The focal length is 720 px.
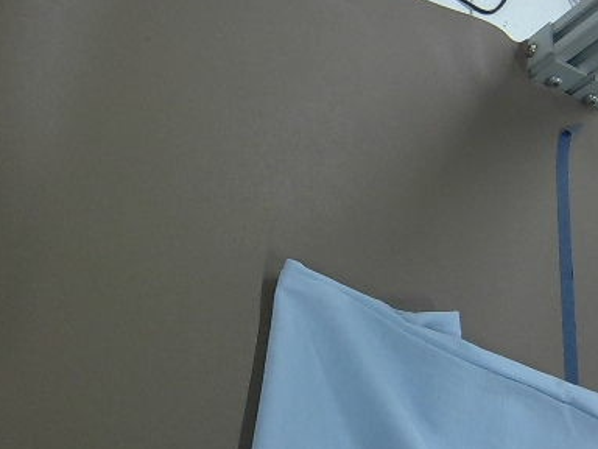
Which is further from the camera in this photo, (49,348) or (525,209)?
(525,209)

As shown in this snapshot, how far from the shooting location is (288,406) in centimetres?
33.1

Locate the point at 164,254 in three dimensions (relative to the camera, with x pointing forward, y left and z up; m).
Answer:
(0.332, 0.062, -0.014)

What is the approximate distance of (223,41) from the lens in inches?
15.56

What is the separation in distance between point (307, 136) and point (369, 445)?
0.536 feet

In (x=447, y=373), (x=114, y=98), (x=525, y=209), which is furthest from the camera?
(x=525, y=209)

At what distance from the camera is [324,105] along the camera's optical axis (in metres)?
0.411

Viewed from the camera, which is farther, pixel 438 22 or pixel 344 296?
pixel 438 22

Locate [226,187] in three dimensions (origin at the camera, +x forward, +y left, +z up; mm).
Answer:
(361, 36, 18)

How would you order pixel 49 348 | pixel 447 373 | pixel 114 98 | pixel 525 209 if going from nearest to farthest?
pixel 49 348 < pixel 114 98 < pixel 447 373 < pixel 525 209

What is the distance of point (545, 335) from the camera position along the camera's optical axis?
42.1 cm

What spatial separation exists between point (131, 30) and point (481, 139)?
0.223 m

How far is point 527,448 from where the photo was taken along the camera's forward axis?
1.263 ft

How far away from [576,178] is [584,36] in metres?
0.089

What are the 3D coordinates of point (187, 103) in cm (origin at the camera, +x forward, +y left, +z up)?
(36.9, 5.7, 6.2)

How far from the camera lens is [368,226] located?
39.3 cm

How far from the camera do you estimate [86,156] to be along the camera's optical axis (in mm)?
332

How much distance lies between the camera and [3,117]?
1.050ft

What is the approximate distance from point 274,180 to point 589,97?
0.820 ft

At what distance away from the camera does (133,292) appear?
318mm

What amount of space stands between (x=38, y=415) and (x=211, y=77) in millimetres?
194

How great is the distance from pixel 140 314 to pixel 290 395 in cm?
7.9

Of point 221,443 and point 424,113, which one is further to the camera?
point 424,113
